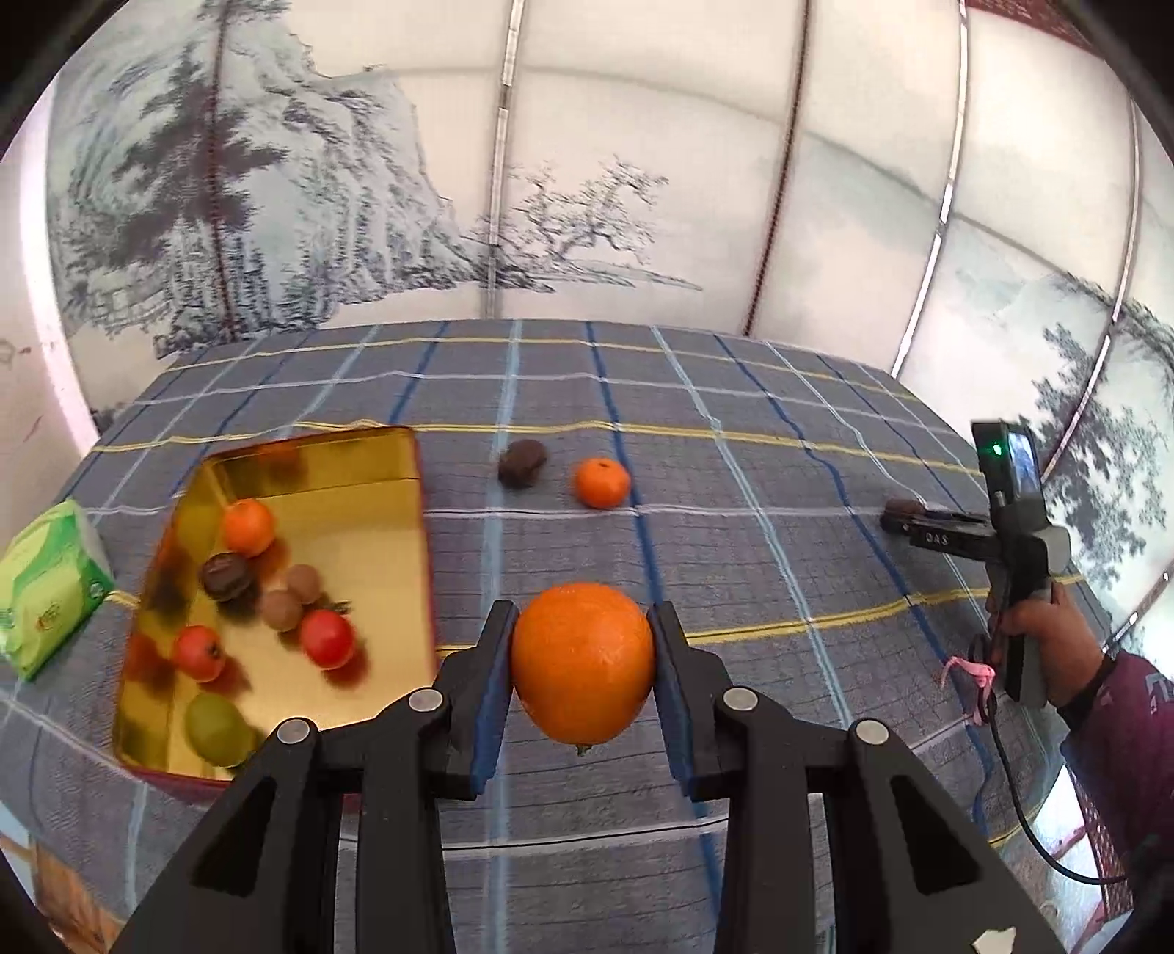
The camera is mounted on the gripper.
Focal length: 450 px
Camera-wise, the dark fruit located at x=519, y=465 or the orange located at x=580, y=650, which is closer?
the orange

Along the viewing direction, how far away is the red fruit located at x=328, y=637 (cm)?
19.1 cm

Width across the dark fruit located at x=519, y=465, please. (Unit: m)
0.033 m

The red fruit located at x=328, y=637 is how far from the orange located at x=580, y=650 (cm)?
16.6 cm

